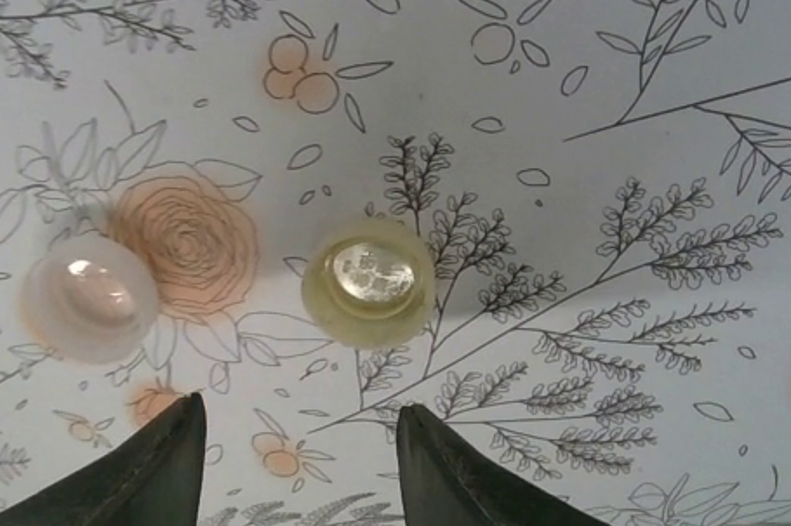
Which is closest to the gripper fingers — the pale cap at (91, 301) or the yellowish cap at (369, 280)? Answer: Pretty sure it's the yellowish cap.
